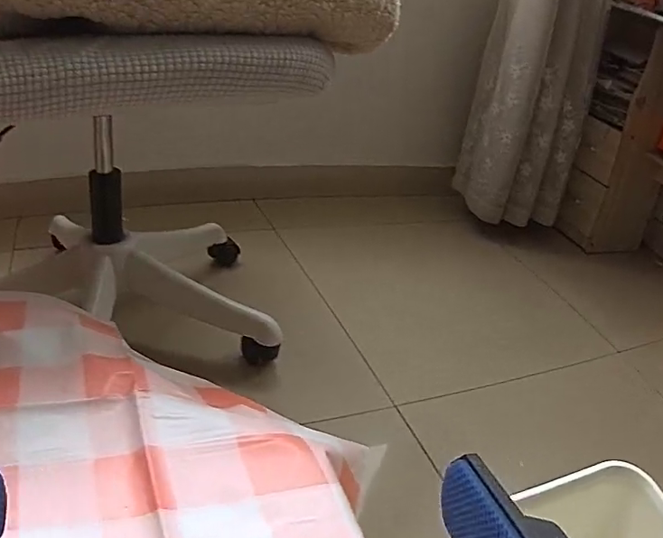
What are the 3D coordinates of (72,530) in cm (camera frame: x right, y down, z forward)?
(-16.4, 17.1, 30.5)

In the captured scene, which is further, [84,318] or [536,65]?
[536,65]

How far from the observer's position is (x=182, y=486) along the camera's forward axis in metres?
0.355

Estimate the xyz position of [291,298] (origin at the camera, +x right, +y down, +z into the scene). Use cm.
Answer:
(-7.7, 5.6, 107.2)

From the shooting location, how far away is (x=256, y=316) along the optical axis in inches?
33.03

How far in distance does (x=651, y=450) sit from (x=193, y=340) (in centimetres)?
85.2

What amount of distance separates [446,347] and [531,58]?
2.460 feet

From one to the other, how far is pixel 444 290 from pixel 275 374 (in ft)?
1.580

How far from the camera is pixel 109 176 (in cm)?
77.4

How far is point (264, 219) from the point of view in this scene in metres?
1.351

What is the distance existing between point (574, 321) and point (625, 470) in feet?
2.661

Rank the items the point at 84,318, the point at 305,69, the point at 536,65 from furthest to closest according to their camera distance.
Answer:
1. the point at 536,65
2. the point at 305,69
3. the point at 84,318

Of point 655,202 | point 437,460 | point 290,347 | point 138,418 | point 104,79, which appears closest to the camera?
point 138,418

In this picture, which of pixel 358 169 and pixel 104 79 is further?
pixel 358 169

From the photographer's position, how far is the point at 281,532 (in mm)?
341

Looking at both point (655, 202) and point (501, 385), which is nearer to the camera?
point (501, 385)

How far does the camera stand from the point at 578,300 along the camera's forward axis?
4.186ft

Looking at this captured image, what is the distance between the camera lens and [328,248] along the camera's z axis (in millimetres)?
1267

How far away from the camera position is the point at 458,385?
0.931m

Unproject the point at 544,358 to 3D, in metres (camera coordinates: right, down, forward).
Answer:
(0.429, 0.168, 1.044)

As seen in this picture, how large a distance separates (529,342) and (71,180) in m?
1.093

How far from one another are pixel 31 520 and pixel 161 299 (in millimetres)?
554

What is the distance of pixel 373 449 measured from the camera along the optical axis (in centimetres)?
77.4
